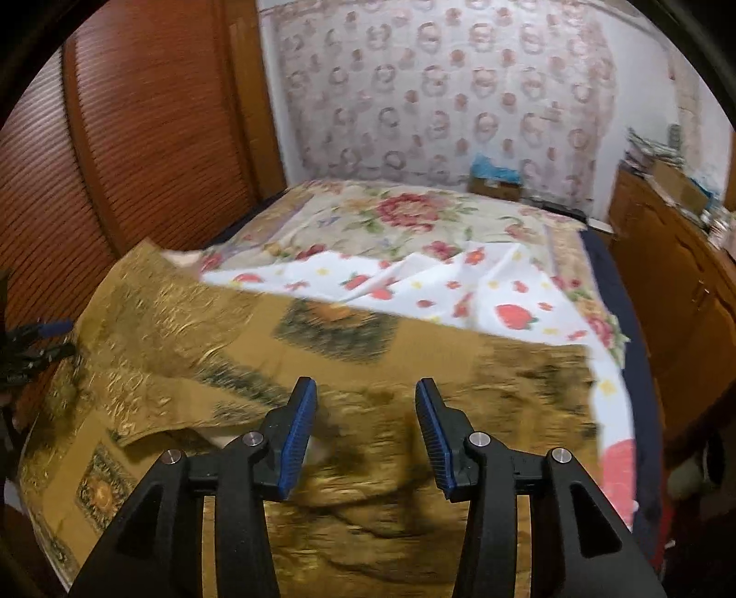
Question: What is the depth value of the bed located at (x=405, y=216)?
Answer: 3.8 ft

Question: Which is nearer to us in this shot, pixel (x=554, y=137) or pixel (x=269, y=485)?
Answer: pixel (x=269, y=485)

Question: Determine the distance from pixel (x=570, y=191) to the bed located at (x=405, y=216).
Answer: 3.9 ft

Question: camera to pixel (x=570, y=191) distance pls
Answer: 4.4 ft

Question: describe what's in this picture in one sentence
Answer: a black gripper with blue pads is in front of a golden-brown patterned cloth being held up over a bed with floral and strawberry-print bedding, in a room with wooden cabinets and a curtain at the back.

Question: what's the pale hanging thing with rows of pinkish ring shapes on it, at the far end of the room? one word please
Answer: curtain

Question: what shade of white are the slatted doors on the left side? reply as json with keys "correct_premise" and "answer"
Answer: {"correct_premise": false, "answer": "the slatted doors on the left aren't white, they're reddish brown"}

